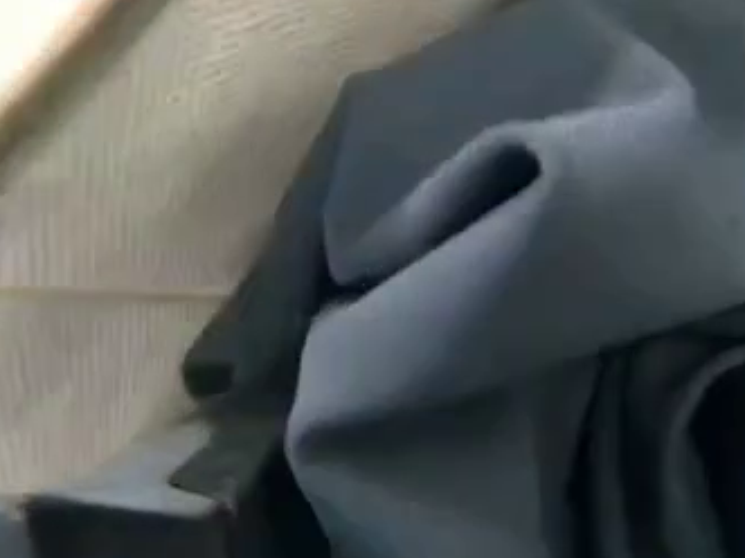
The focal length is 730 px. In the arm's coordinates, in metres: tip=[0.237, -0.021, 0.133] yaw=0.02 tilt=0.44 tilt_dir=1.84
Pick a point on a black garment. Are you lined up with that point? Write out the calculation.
Black garment: at (478, 471)
Where the gripper would land: (527, 356)
Gap right in the image ~ -0.004 m
Gap up in the image ~ -0.010 m
Image right, in the arm's axes = (cos(yaw), sin(yaw)) = (cos(0.02), sin(0.02)) = (1.000, 0.020)
Image up, in the arm's axes = (-sin(yaw), cos(yaw)) = (-0.020, 1.000)
Move = gap right * image right + gap up * image up = -0.004 * (1.000, 0.020) + (-0.010) * (-0.020, 1.000) = (-0.004, -0.010) m
Target = tip + move = (0.237, -0.021) + (-0.004, -0.010) = (0.233, -0.031) m
Length of the move = sqrt((-0.004)**2 + (-0.010)**2) = 0.011 m
Lined up (within 0.02 m)? 0.011 < 0.02, so yes
